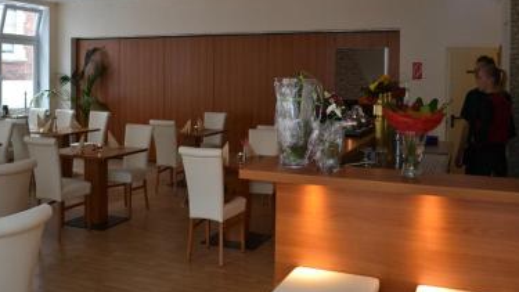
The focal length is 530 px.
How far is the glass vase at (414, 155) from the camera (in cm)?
258.4
